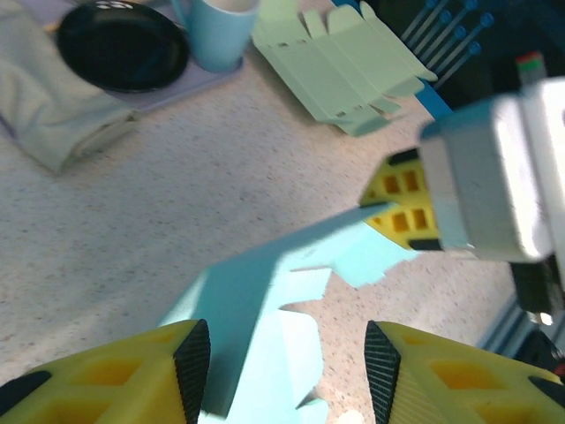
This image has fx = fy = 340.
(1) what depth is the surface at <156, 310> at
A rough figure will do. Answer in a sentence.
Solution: The camera sees the surface at <156, 310> at a depth of 33 centimeters.
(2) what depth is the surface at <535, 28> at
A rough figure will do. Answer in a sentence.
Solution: The camera sees the surface at <535, 28> at a depth of 50 centimeters.
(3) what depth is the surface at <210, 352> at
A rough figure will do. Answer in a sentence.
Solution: The camera sees the surface at <210, 352> at a depth of 10 centimeters.
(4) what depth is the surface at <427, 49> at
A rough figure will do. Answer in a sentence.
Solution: The camera sees the surface at <427, 49> at a depth of 62 centimeters.
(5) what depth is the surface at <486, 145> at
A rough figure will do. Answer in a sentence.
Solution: The camera sees the surface at <486, 145> at a depth of 8 centimeters.
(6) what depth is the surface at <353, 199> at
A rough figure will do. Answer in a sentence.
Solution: The camera sees the surface at <353, 199> at a depth of 47 centimeters.
